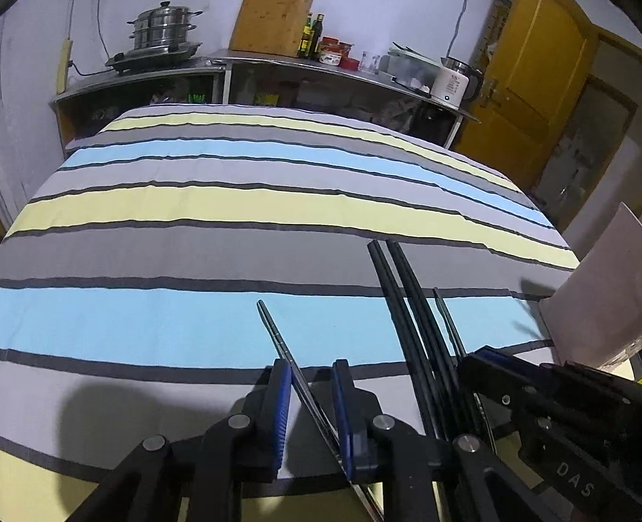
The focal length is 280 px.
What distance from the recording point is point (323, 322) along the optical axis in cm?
14.7

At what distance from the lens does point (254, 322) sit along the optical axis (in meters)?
0.138

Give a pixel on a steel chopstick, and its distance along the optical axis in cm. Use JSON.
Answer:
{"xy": [273, 328], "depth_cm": 13.8}

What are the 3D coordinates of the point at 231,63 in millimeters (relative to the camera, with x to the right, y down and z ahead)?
(-309, -724, 791)

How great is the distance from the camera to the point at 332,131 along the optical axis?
362 mm

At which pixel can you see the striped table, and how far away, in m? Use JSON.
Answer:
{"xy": [179, 259], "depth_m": 0.153}

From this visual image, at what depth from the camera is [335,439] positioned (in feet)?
0.346

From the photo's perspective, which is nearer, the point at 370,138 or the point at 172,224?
the point at 172,224

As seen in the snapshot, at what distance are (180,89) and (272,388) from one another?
1.163 m

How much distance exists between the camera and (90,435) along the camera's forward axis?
74mm

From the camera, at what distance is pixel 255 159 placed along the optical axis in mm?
254

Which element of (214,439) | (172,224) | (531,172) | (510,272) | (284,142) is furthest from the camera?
(531,172)

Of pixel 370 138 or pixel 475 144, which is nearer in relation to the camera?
pixel 370 138

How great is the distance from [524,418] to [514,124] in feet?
5.756

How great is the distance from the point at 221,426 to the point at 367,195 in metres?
0.224

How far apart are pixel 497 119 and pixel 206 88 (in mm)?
1420

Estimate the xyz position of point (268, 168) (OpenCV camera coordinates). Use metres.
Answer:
(-0.048, -0.086, 0.247)

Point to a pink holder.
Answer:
[604, 296]

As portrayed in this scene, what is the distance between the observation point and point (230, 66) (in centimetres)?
79.7

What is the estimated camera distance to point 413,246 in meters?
0.214
